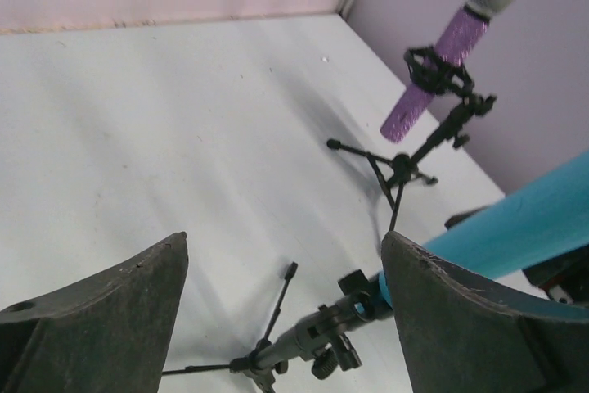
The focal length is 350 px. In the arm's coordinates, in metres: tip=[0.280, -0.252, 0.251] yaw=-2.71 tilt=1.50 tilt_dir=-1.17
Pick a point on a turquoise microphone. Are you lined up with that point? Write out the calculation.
Turquoise microphone: at (532, 223)
Spot straight below the gripper: (201, 357)
Offset right in the image ≈ 0.109 m
Offset up in the image ≈ 0.012 m
Image right, in the arm's axes = (cos(yaw), sin(yaw)) = (cos(-2.71), sin(-2.71)) = (-0.908, -0.418)
Image up, in the arm's axes = (-sin(yaw), cos(yaw)) = (0.418, -0.908)
Move = offset right × image right + offset up × image up = 0.109 × (-0.908, -0.418) + 0.012 × (0.418, -0.908) = (-0.094, -0.056) m
Goal = tip + move = (0.280, -0.252) + (-0.094, -0.056) = (0.186, -0.308) m
Distance to move = √((-0.094)² + (-0.056)²) = 0.109 m
Lined up (within 0.02 m)? 0.109 ≥ 0.02, so no
